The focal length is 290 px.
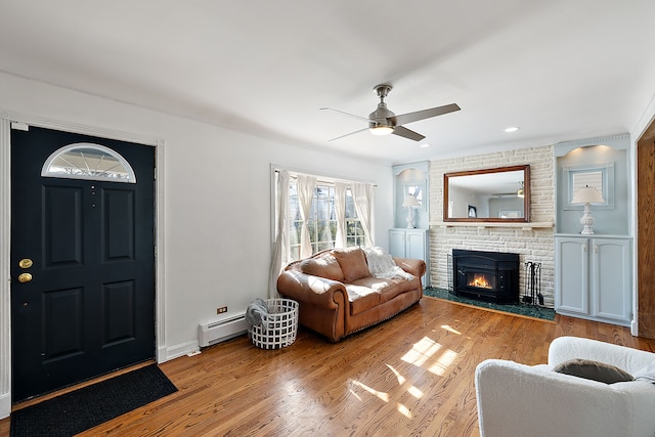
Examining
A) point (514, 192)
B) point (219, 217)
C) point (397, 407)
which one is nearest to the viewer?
point (397, 407)

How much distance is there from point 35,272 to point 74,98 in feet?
4.64

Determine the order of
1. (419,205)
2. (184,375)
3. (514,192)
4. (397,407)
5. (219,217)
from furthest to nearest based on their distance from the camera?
(419,205) → (514,192) → (219,217) → (184,375) → (397,407)

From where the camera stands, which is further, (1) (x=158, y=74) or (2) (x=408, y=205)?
(2) (x=408, y=205)

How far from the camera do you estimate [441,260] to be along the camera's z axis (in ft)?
17.2

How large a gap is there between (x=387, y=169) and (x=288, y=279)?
330cm

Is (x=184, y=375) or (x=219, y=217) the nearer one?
(x=184, y=375)

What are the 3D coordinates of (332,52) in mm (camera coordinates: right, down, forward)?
(30, -1090, 1880)

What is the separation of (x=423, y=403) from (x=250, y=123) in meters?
3.10

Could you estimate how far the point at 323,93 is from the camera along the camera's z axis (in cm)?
247

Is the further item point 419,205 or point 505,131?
point 419,205

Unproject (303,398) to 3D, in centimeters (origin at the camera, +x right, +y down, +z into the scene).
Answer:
(-18, 138, 219)

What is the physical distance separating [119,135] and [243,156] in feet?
4.00

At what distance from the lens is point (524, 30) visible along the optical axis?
1.66m

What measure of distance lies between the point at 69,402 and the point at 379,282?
3.17 metres

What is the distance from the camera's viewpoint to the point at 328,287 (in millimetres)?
3068

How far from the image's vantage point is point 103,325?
8.20 ft

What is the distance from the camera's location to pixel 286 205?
3836mm

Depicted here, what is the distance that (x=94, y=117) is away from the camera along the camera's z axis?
2430mm

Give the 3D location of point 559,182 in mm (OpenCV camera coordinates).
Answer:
(3376, -522, 4164)

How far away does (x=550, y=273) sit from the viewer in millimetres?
4211

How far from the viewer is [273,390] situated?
2291 mm

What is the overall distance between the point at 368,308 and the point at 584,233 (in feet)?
10.1
